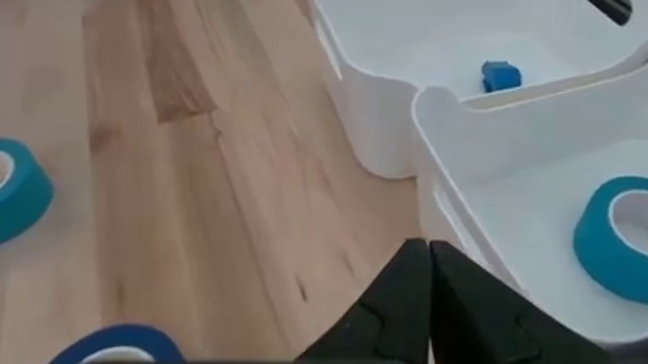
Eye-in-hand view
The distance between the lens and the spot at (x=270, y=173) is thirty-two centimetres.
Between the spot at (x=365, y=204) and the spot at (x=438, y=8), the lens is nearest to the spot at (x=365, y=204).
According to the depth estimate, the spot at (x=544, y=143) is twenty-eight centimetres from the camera.
